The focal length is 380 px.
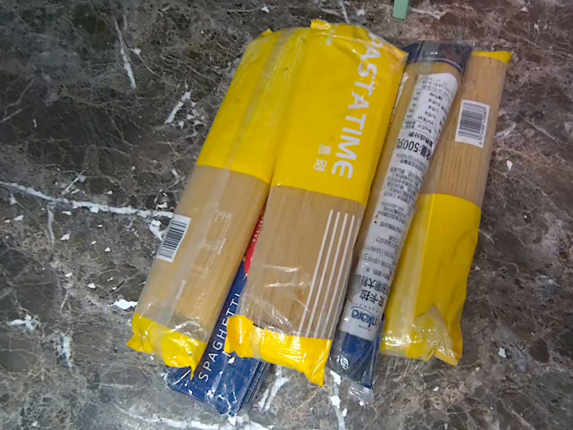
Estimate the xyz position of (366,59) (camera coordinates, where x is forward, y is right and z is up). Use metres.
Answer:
(0.318, 0.067, 0.117)

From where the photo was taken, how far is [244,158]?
32.9cm

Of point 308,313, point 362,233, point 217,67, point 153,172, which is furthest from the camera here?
point 217,67

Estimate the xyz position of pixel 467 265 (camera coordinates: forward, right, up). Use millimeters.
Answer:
(284, 144, -38)

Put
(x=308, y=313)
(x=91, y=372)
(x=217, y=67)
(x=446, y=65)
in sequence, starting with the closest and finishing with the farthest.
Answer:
(x=308, y=313), (x=446, y=65), (x=91, y=372), (x=217, y=67)

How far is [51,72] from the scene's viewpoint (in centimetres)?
44.8

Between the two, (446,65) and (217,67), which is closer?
(446,65)

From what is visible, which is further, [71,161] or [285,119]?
[71,161]

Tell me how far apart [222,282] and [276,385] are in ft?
0.307

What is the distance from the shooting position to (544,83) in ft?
1.142

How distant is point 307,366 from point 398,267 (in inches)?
3.91

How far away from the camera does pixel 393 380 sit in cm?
29.1

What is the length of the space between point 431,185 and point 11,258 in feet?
1.287

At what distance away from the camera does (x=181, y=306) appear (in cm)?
29.4

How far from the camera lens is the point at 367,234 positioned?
0.925 feet

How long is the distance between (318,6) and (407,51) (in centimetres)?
13.0

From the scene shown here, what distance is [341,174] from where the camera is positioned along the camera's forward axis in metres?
0.285

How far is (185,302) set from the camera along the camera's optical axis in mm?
294

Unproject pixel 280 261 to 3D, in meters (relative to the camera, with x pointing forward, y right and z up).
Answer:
(0.272, -0.003, -0.033)

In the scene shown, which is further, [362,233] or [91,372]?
[91,372]

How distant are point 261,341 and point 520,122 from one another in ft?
0.976

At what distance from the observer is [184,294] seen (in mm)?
297

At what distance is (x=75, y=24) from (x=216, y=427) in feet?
1.393
